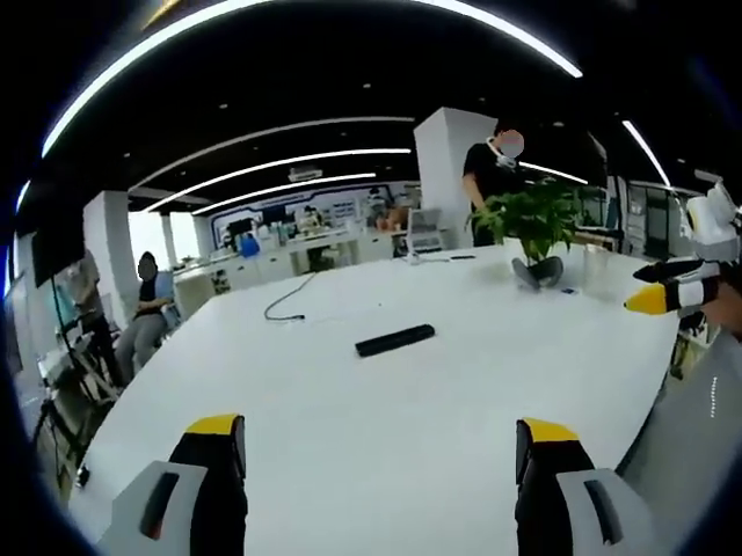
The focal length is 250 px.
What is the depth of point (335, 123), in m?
3.073
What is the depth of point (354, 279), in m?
0.924
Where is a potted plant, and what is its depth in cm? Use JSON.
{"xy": [535, 232], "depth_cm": 61.3}
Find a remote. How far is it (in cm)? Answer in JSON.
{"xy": [394, 341], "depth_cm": 43.2}
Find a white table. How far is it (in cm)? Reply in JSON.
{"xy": [348, 463], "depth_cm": 21.3}
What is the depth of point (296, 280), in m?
1.029
